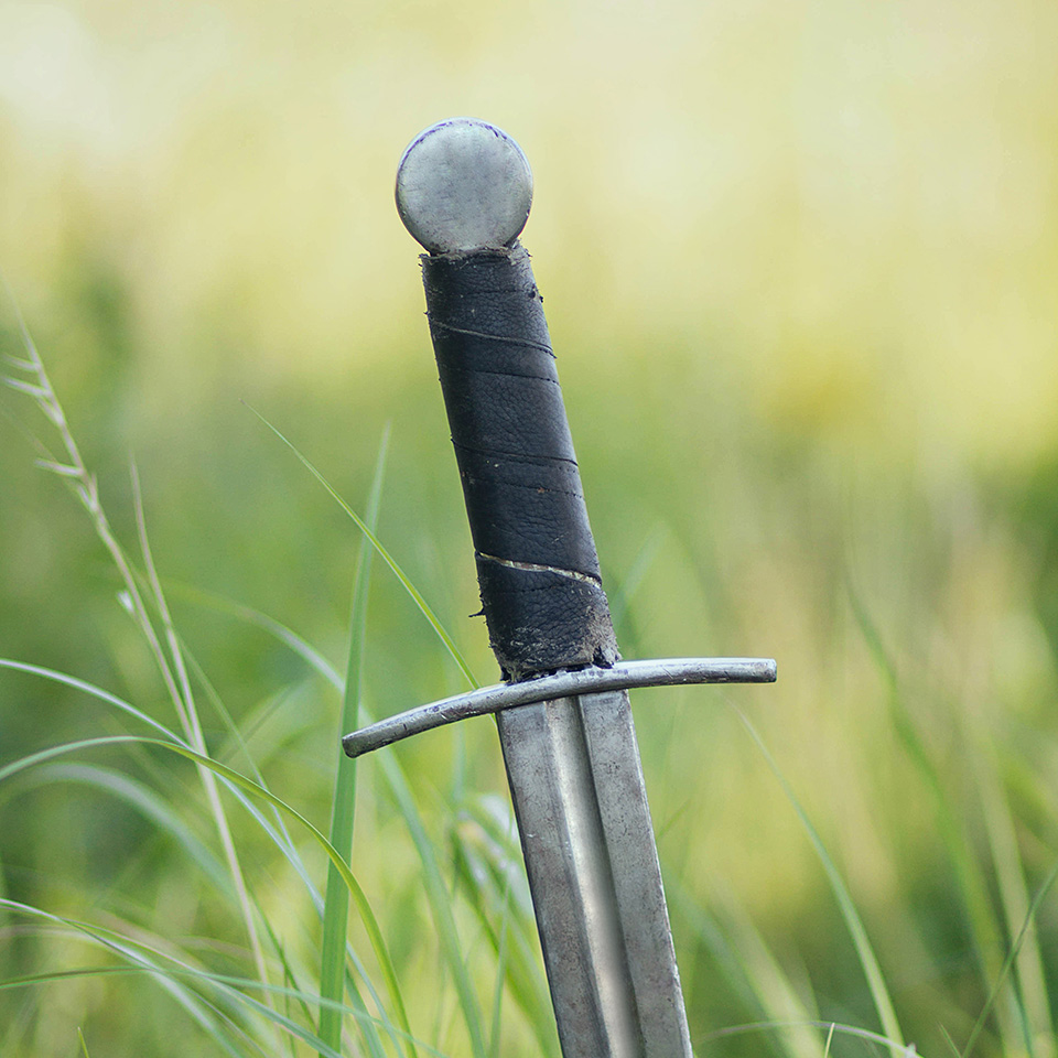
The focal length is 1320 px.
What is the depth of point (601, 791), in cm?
48.4
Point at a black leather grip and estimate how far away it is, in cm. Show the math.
Position in the image: (517, 464)
Edges: (474, 252), (560, 666)
Span in pixels = √((560 - 474)² + (666 - 252)²) = 423 px
Physical span ≈ 15.7 cm
Distance from the camera = focal length · physical span / span in pixels = 1320 · 15.7 / 423 = 49.0 cm
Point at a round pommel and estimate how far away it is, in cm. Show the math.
Position in the image: (463, 187)
Edges: (400, 161), (528, 214)
Span in pixels = √((528 - 400)² + (214 - 161)²) = 139 px
Physical span ≈ 4.9 cm
Distance from the camera = focal length · physical span / span in pixels = 1320 · 4.9 / 139 = 46.5 cm
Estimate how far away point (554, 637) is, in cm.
48.3
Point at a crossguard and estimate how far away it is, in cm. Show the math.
Position in the image: (557, 691)
Edges: (342, 741), (768, 658)
Span in pixels = √((768 - 342)² + (741 - 658)²) = 434 px
Physical span ≈ 15.6 cm
Distance from the camera = focal length · physical span / span in pixels = 1320 · 15.6 / 434 = 47.4 cm
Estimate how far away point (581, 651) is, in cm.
48.3
